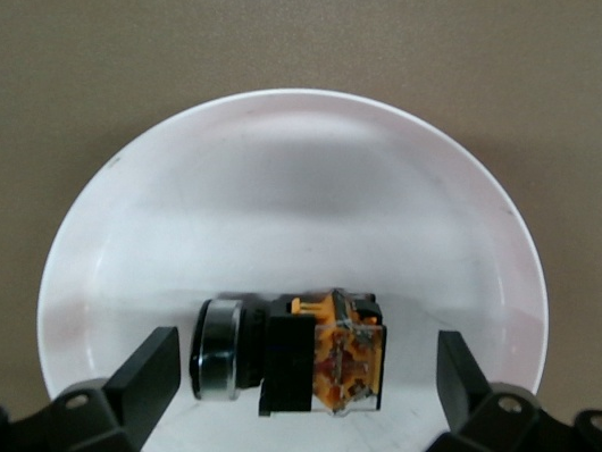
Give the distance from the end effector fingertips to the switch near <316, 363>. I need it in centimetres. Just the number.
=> 1.2
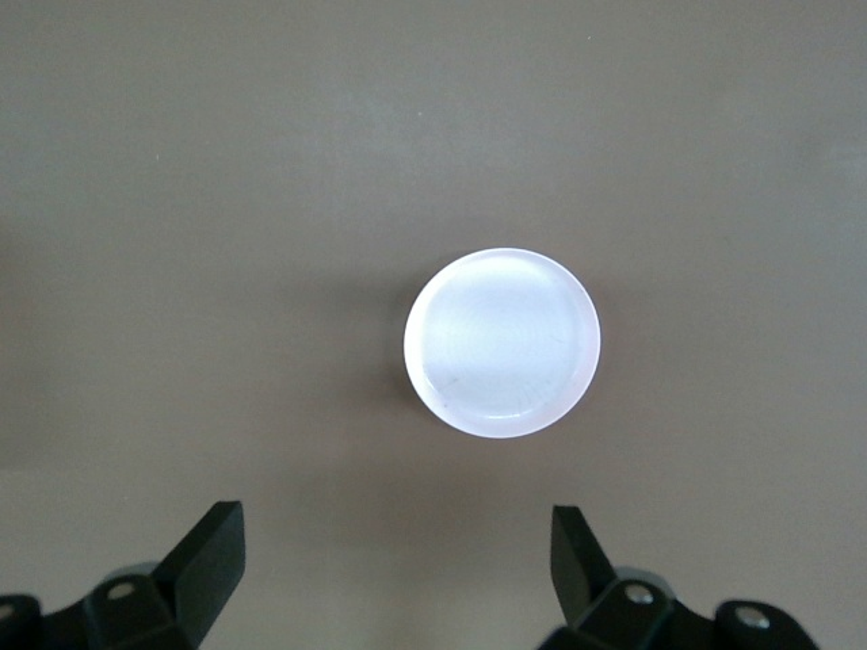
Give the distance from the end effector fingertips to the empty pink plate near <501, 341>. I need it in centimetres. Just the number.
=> 35.8
